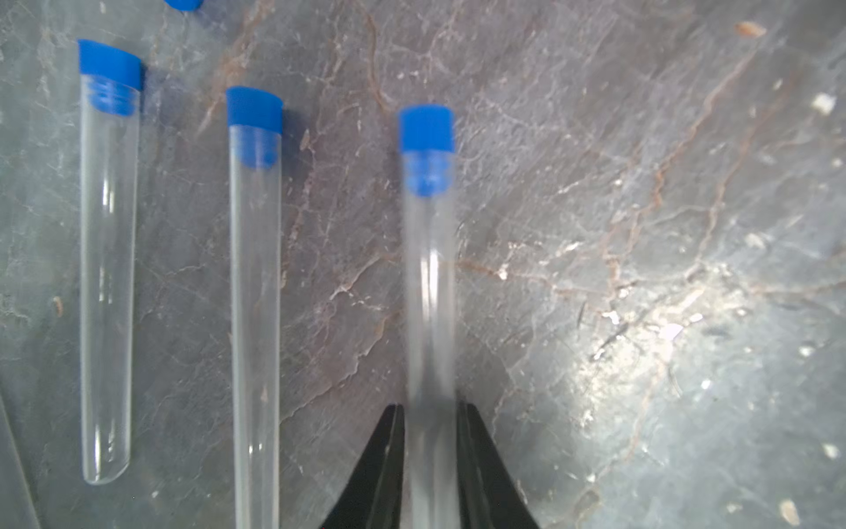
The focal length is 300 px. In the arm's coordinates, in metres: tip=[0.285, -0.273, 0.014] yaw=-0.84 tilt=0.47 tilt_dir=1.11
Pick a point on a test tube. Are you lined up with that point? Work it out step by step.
Test tube: at (110, 68)
Where the gripper would land: (429, 421)
Error right in the image ≈ -0.112 m
Error up in the image ≈ 0.113 m
Image right, in the arm's axes = (cos(yaw), sin(yaw)) = (cos(-0.84), sin(-0.84)) = (0.667, -0.745)
Image up, in the arm's axes = (-sin(yaw), cos(yaw)) = (0.745, 0.667)
Move = error right × image right + error up × image up = -0.112 × (0.667, -0.745) + 0.113 × (0.745, 0.667) = (0.009, 0.159) m
New position = tip + move = (0.285, -0.273) + (0.009, 0.159) = (0.294, -0.114) m
Length of the move = √(0.009² + 0.159²) = 0.159 m
Lined up (within 0.02 m)? 0.159 ≥ 0.02, so no
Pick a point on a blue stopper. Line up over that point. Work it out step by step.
Blue stopper: at (424, 120)
Where the gripper would land: (429, 421)
Error right in the image ≈ 0.001 m
Error up in the image ≈ 0.089 m
Image right, in the arm's axes = (cos(yaw), sin(yaw)) = (cos(-0.84), sin(-0.84)) = (0.667, -0.745)
Image up, in the arm's axes = (-sin(yaw), cos(yaw)) = (0.745, 0.667)
Move = error right × image right + error up × image up = 0.001 × (0.667, -0.745) + 0.089 × (0.745, 0.667) = (0.067, 0.059) m
New position = tip + move = (0.285, -0.273) + (0.067, 0.059) = (0.352, -0.214) m
Length of the move = √(0.067² + 0.059²) = 0.089 m
Lined up before moving (within 0.02 m)? 0.089 ≥ 0.02, so no
